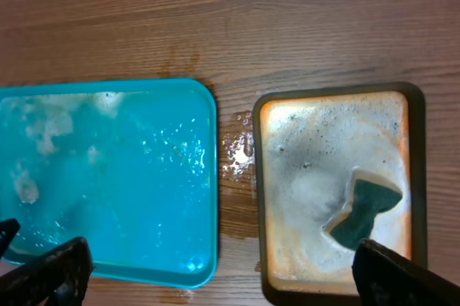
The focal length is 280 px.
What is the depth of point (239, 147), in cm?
38.2
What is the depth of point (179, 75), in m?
0.395
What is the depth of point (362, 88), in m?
0.331
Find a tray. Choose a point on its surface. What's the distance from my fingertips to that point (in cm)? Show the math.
Where the fingertips would meet: pixel (220, 253), depth ≈ 9.5 cm
Tray: pixel (99, 147), depth ≈ 43.2 cm
Ahead = object depth - fingertip depth = 43.2 - 9.5 = 33.7 cm
Right of the fingertips ≈ -19.0 cm
Down from the fingertips ≈ -4.2 cm
Straight-line distance = √(ahead² + right² + down²) = √(33.7² + (-19.0)² + (-4.2)²) = 38.9 cm
